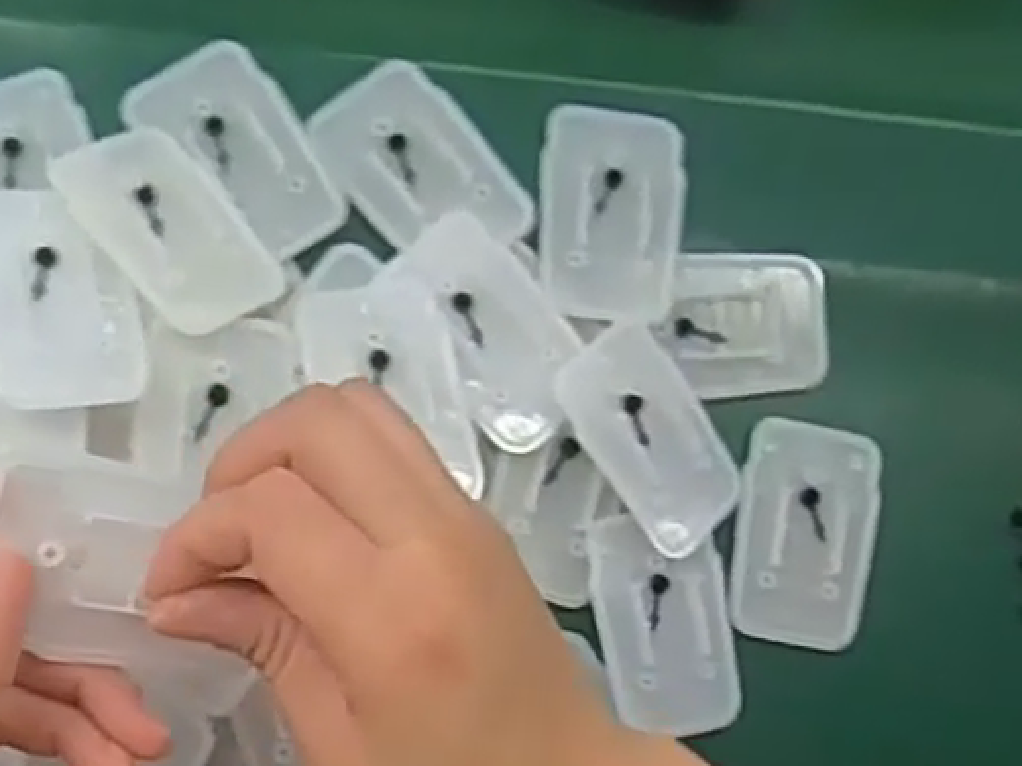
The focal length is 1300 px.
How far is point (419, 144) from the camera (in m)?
0.403
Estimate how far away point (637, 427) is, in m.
0.400
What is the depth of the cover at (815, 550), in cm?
42.0
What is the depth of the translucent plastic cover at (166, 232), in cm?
37.7
